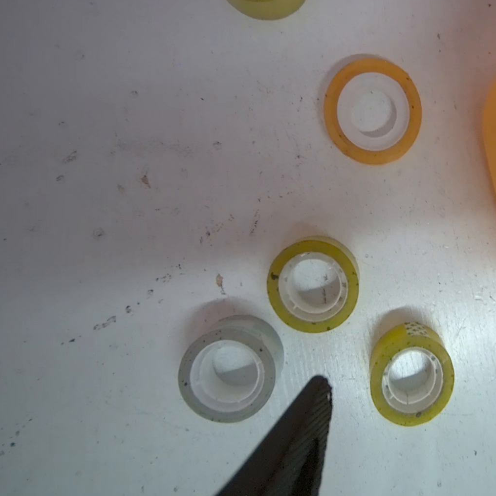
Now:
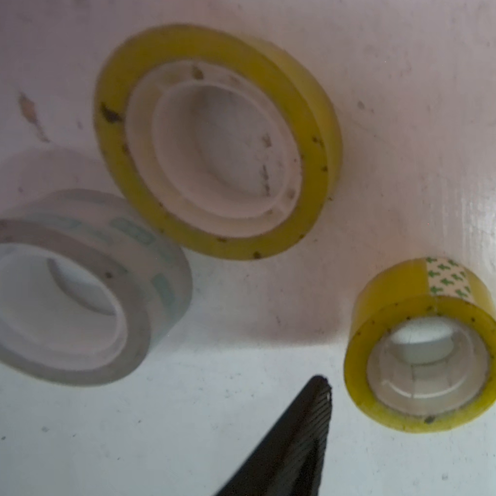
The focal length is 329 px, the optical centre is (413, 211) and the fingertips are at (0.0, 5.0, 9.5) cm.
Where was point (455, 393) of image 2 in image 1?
[430, 395]
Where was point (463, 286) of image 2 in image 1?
[423, 331]
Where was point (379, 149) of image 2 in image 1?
[377, 273]
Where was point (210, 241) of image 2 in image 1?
[308, 325]
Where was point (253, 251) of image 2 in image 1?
[327, 326]
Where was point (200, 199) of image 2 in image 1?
[302, 307]
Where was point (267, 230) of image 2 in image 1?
[332, 316]
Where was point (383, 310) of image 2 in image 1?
[386, 348]
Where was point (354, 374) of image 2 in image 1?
[375, 392]
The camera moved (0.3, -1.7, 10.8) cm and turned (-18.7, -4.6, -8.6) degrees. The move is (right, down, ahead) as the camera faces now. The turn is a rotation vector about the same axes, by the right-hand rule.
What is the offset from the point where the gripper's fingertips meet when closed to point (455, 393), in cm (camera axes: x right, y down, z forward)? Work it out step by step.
In image 1: (430, 395)
Lens distortion: small
Corrected for the turn = (430, 395) rotated by (18.7, 4.6, 8.6) degrees = (436, 275)
Parallax in y = 275 - 393 = -118 px
Pixels from centre = 275 - 211 = 64 px
Depth = (focal length * move down - pixels from centre * move ahead) / parallax = (329 * (-1.7) - 64 * 10.8) / (-118) = (-559.3 - 691.2) / (-118) = -1250.5 / (-118) = 10.6 cm
Right of the camera: about 1.4 cm
Down from the camera: about 5.5 cm
From the fingertips = (right, down, depth) - fingertips = (1.4, 5.5, 10.6) - (0.0, 5.0, 9.5) = (1.4, 0.5, 1.1) cm
Would the fingertips close on that exact spot? maybe
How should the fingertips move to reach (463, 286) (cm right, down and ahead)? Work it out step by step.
In image 1: (423, 331)
Lens distortion: small, but non-square pixels can throw off triangulation
Depth: about 9.2 cm
Right of the camera: about 1.4 cm
Down from the camera: about 1.9 cm
From the fingertips = (right, down, depth) - fingertips = (1.4, 1.9, 9.2) - (0.0, 5.0, 9.5) = (1.4, -3.1, -0.3) cm
Would the fingertips close on that exact spot? no
